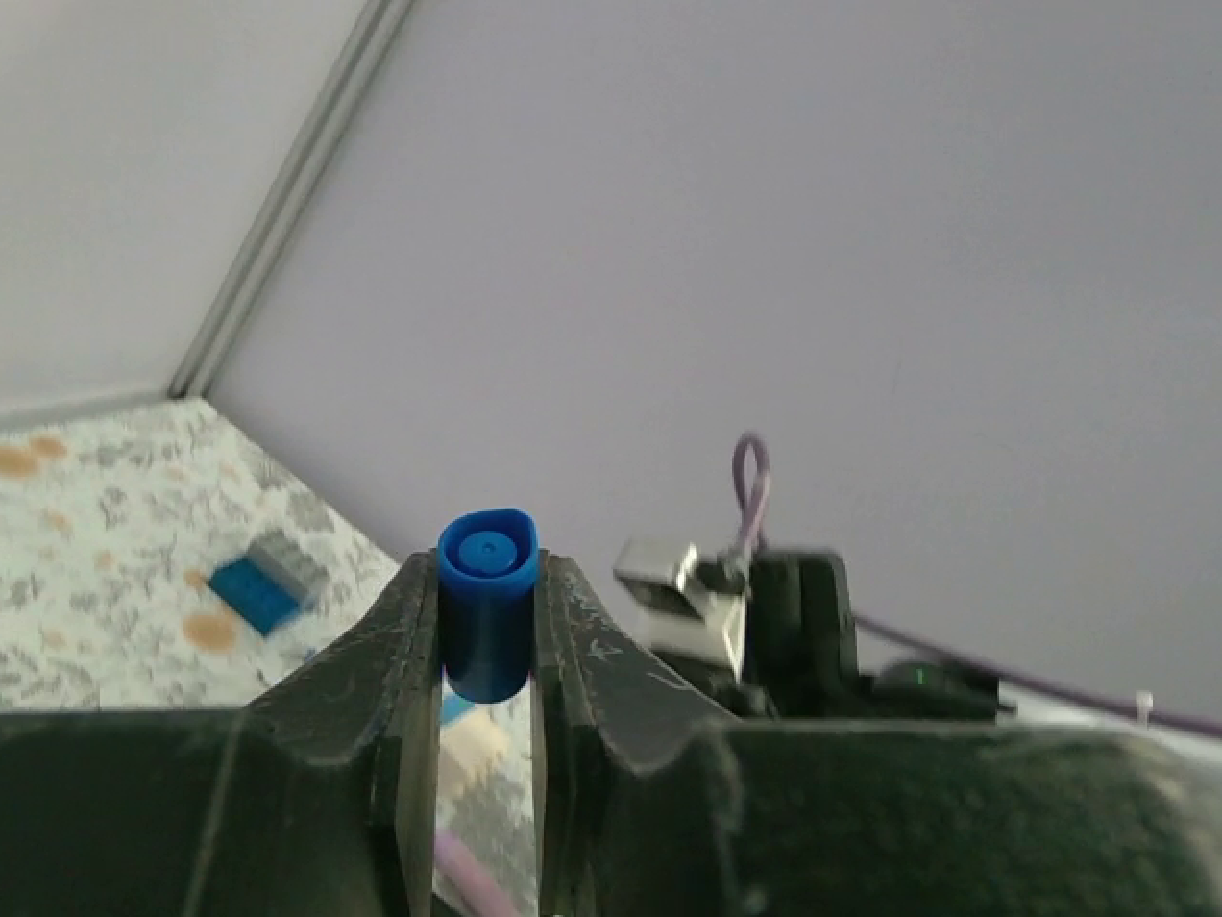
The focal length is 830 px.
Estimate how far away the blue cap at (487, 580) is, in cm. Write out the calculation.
True size ≈ 3.0 cm
Edges: (485, 512), (493, 700)
Apparent size = √((493 − 485)² + (700 − 512)²) = 188 px
Depth = focal length × true size ÷ apparent size = 830 × 3.0 ÷ 188 = 13.2 cm
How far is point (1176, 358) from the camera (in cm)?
60.4
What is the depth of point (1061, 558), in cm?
65.7
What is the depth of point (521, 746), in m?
0.70
